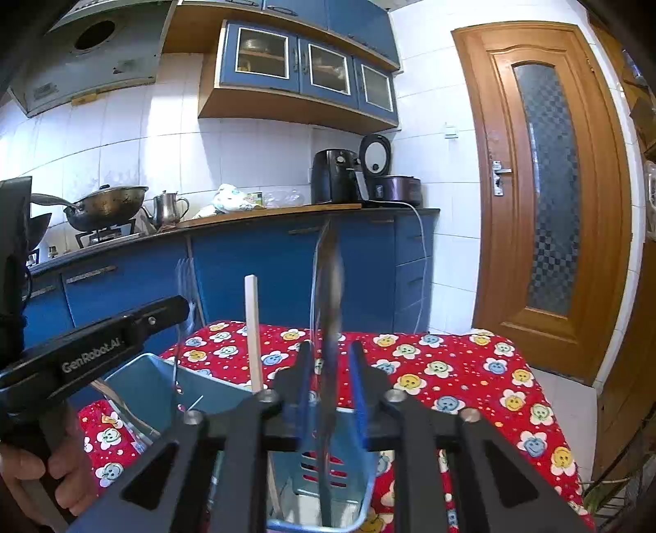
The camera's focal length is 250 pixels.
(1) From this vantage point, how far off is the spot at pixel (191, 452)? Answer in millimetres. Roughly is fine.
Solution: Around 49 millimeters
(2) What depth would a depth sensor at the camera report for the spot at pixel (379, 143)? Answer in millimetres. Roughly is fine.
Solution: Around 1302 millimeters
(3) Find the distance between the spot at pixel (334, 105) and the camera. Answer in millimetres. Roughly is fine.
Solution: Around 981 millimeters
